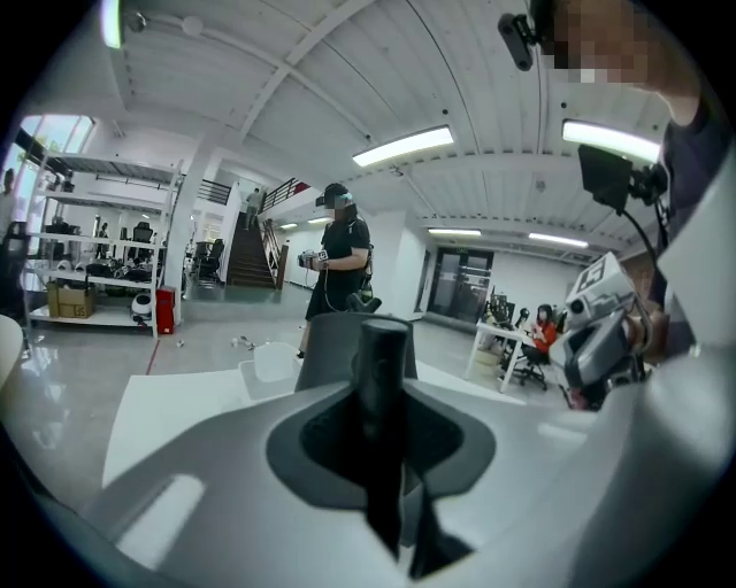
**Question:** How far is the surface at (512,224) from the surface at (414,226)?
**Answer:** ~7.1 feet

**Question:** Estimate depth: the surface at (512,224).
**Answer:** ~9.4 feet

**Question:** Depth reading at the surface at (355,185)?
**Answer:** ~9.2 feet

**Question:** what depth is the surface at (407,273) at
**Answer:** ~13.6 feet

